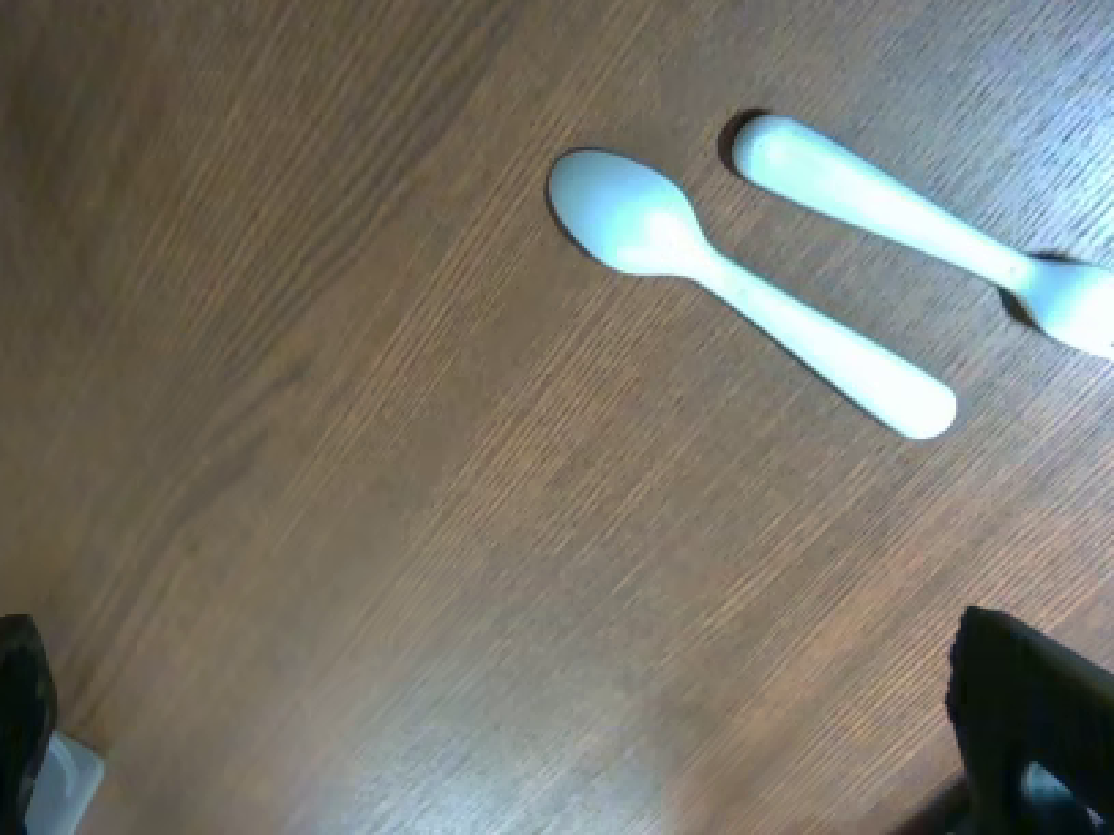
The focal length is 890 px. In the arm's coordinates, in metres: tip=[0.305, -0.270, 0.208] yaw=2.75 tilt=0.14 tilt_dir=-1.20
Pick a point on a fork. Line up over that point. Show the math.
Fork: at (1090, 306)
Going straight down, the gripper lands at: (545, 239)
Error right in the picture ≈ 0.173 m
Error up in the picture ≈ -0.015 m
Picture right, in the arm's axes = (cos(yaw), sin(yaw)) = (cos(2.75), sin(2.75)) = (-0.924, 0.382)
Picture up, in the arm's axes = (-sin(yaw), cos(yaw)) = (-0.382, -0.924)
Move = error right × picture right + error up × picture up = 0.173 × (-0.924, 0.382) + (-0.015) × (-0.382, -0.924) = (-0.154, 0.080) m
New position = tip + move = (0.305, -0.270) + (-0.154, 0.080) = (0.151, -0.190) m
Distance to move = √((-0.154)² + 0.080²) = 0.174 m
Lined up to begin with (within 0.02 m)? 0.174 ≥ 0.02, so no
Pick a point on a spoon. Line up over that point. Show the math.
Spoon: at (623, 208)
Going straight down, the gripper lands at: (545, 239)
Error right in the picture ≈ 0.025 m
Error up in the picture ≈ 0.013 m
Picture right, in the arm's axes = (cos(yaw), sin(yaw)) = (cos(2.75), sin(2.75)) = (-0.924, 0.382)
Picture up, in the arm's axes = (-sin(yaw), cos(yaw)) = (-0.382, -0.924)
Move = error right × picture right + error up × picture up = 0.025 × (-0.924, 0.382) + 0.013 × (-0.382, -0.924) = (-0.028, -0.002) m
New position = tip + move = (0.305, -0.270) + (-0.028, -0.002) = (0.277, -0.272) m
Distance to move = √((-0.028)² + (-0.002)²) = 0.028 m
Lined up to begin with (within 0.02 m)? 0.028 ≥ 0.02, so no
